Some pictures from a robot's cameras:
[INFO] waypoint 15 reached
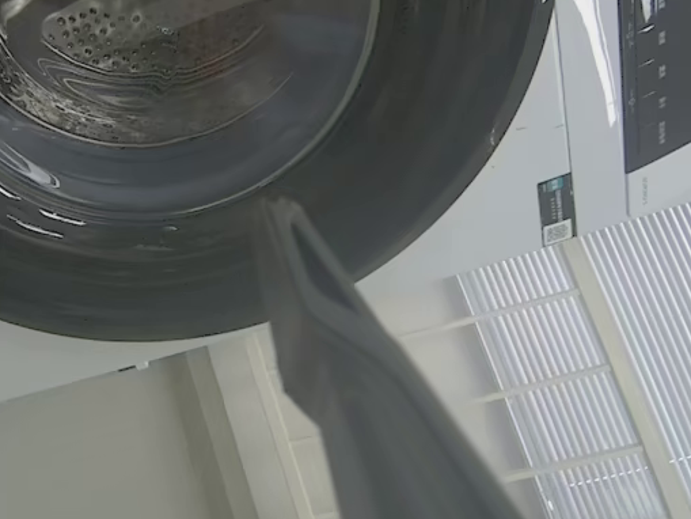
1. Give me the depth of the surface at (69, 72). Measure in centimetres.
Roughly 45.8 cm.
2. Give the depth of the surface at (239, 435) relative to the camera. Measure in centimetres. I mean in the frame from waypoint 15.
Roughly 209.8 cm.
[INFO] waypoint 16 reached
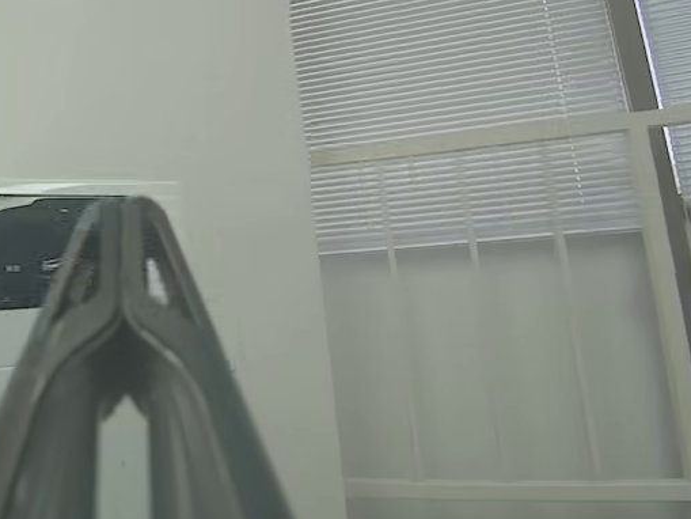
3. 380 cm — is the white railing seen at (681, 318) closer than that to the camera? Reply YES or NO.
YES.
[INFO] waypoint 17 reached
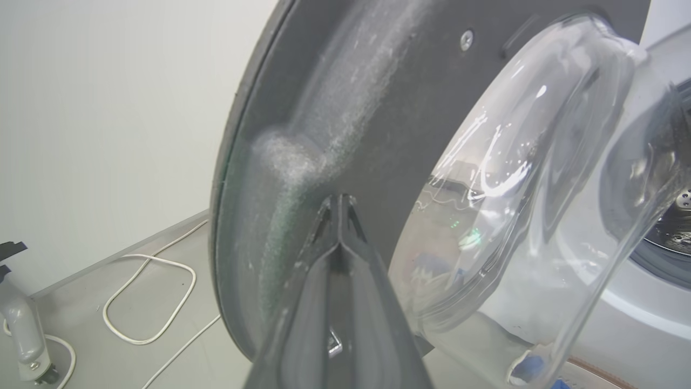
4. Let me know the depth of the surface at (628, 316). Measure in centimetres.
Roughly 42.1 cm.
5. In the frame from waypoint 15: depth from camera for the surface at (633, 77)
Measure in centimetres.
Roughly 53.6 cm.
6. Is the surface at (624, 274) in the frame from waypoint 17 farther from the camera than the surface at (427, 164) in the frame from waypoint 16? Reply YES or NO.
NO.
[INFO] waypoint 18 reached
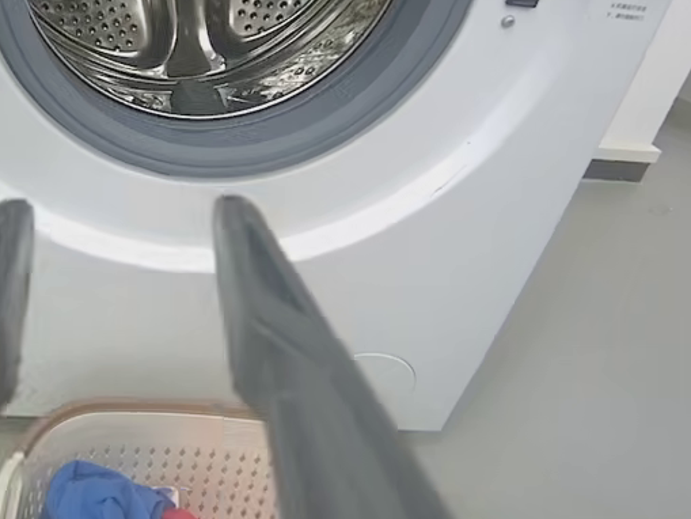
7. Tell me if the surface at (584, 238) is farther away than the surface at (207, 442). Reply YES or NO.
YES.
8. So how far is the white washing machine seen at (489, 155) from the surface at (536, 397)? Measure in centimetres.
Roughly 45.4 cm.
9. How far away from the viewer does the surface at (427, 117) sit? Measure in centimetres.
Roughly 54.5 cm.
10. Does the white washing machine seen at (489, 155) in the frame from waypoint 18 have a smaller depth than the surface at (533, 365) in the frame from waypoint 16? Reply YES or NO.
YES.
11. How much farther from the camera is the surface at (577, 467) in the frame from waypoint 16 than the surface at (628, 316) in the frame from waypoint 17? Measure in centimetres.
136.6 cm.
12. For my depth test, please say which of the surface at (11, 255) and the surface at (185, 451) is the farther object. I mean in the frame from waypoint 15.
The surface at (185, 451).
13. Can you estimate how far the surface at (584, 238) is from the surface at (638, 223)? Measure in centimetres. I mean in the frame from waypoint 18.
Roughly 14.6 cm.
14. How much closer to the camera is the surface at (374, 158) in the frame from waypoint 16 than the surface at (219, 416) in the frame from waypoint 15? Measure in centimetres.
32.6 cm.
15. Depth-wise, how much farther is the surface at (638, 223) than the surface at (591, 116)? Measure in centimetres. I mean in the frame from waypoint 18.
Roughly 79.4 cm.
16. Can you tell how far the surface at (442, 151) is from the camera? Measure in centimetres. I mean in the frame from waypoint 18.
Roughly 56.7 cm.
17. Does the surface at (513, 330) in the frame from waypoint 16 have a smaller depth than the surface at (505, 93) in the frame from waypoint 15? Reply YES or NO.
NO.
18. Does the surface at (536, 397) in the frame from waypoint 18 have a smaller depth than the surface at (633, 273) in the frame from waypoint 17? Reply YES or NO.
NO.
